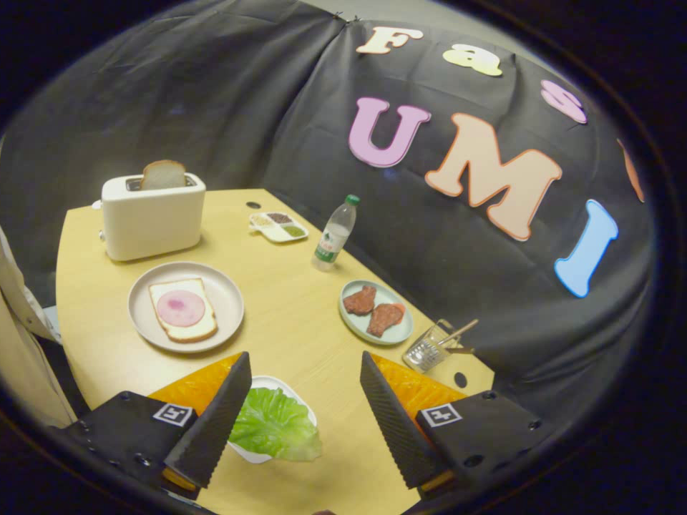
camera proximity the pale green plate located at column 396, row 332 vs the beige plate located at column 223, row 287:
the beige plate
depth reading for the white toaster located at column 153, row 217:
32.7cm
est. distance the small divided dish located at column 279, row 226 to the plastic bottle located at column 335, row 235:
22.8cm
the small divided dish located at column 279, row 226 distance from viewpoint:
70.5cm
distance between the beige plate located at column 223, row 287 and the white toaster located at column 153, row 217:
21.3cm
